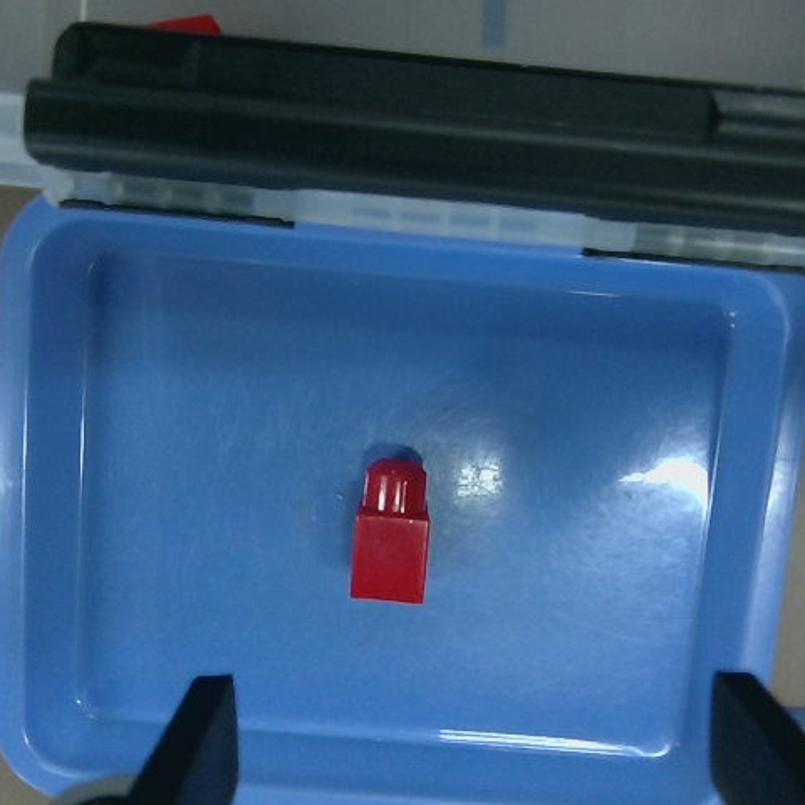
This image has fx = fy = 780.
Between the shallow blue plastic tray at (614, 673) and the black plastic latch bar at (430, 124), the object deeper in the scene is the shallow blue plastic tray.
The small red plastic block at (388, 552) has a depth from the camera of 31.8 cm.
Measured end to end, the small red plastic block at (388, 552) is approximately 6.2 cm.
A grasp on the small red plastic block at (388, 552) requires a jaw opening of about 3.1 cm.
